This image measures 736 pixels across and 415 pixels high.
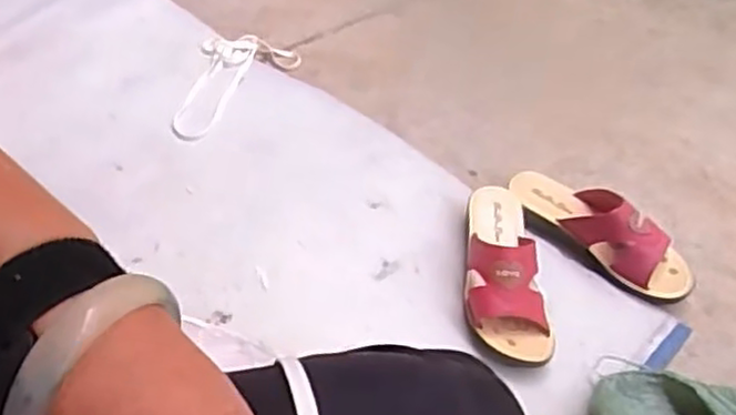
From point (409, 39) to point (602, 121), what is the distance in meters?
0.322

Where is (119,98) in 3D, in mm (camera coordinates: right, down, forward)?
(-383, -168, 1111)

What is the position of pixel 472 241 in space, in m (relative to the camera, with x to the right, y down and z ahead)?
(0.117, 0.038, 0.880)

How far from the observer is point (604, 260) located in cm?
90.8

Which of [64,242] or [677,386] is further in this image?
[677,386]

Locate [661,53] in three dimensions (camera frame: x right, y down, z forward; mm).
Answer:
(466, -249, 1255)

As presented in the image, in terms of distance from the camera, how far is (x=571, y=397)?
2.678 feet

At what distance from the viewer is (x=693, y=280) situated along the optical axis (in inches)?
36.17

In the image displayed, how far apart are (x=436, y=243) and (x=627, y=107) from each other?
1.405 ft

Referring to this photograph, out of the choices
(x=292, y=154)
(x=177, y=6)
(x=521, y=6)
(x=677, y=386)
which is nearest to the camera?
(x=677, y=386)

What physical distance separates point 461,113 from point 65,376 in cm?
94.6

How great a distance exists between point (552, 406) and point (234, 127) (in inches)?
21.51

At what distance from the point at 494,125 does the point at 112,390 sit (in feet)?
3.078

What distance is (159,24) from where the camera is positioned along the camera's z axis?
116.8cm

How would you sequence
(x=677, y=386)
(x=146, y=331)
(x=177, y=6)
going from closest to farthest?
(x=146, y=331) → (x=677, y=386) → (x=177, y=6)

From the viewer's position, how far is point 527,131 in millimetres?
1079

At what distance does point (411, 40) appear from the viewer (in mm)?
1221

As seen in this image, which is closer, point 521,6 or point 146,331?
point 146,331

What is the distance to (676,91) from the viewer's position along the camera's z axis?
3.899ft

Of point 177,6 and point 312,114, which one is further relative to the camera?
point 177,6

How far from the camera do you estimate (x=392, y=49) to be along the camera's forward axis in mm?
1192

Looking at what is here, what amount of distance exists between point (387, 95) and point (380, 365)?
0.795 m

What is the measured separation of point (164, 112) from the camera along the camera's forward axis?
1.076 meters
